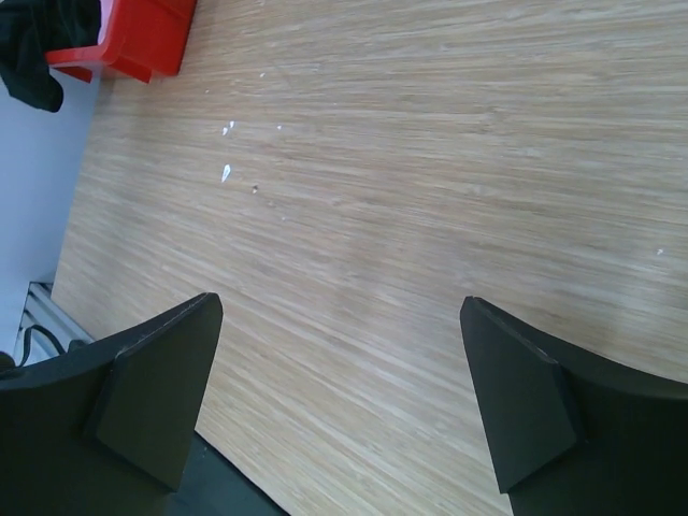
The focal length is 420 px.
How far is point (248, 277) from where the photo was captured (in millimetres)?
340

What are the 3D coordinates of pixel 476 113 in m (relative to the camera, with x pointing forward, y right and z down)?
(0.237, 0.074, -0.082)

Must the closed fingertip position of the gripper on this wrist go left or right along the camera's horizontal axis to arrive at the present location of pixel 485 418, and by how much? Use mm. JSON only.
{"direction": "right", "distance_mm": 45}

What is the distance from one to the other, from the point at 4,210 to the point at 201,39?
0.407 meters

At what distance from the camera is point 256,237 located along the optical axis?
340mm

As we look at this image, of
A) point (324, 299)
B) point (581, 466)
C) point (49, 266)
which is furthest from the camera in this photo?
point (49, 266)

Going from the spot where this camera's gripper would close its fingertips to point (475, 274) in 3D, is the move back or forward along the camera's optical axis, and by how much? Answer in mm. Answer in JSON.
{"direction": "forward", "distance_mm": 78}

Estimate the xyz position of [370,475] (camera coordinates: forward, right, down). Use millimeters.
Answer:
(252, 15, 131)

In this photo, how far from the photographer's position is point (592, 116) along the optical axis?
0.658ft

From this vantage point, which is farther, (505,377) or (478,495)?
(478,495)

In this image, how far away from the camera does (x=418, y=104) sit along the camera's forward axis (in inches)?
10.30

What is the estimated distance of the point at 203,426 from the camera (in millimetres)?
352

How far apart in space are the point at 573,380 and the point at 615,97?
17.5 centimetres

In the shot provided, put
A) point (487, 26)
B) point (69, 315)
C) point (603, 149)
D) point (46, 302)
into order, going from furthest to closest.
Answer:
point (46, 302) → point (69, 315) → point (487, 26) → point (603, 149)

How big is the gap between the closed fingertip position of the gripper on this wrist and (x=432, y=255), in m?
0.110

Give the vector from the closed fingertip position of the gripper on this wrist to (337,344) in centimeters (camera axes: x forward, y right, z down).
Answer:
(12.9, -0.3, 3.9)

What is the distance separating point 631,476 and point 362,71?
0.283 meters

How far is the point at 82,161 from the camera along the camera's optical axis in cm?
58.6

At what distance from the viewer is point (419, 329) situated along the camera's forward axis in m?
0.243

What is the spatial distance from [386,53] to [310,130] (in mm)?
77

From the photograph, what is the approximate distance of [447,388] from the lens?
229mm

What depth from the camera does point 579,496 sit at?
77mm

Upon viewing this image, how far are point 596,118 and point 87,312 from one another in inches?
21.90

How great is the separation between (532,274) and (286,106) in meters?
0.230

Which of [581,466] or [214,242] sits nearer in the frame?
[581,466]

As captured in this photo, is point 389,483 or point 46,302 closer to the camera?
point 389,483

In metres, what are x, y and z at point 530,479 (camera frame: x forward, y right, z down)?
(0.095, 0.042, 0.051)
